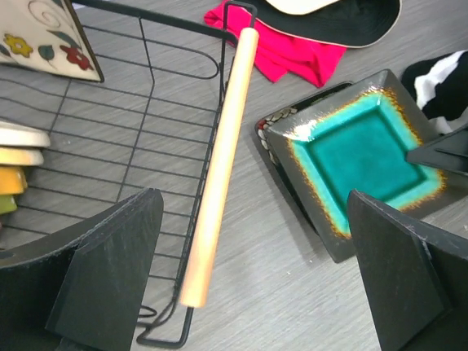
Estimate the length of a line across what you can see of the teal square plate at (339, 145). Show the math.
True size: about 21.1 cm
Opposite edges: (293, 195), (429, 123)
Size in pixels = sqrt((429 - 293)^2 + (195 - 123)^2) = 154 px
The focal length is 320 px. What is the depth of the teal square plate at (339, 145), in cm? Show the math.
Distance = focal length * true size / size in pixels = 320 * 21.1 / 154 = 43.8 cm
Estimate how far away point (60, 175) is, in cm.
42.1
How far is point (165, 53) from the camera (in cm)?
51.3
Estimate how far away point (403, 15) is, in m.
0.621
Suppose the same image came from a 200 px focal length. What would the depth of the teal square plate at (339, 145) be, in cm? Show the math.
Distance = focal length * true size / size in pixels = 200 * 21.1 / 154 = 27.4 cm
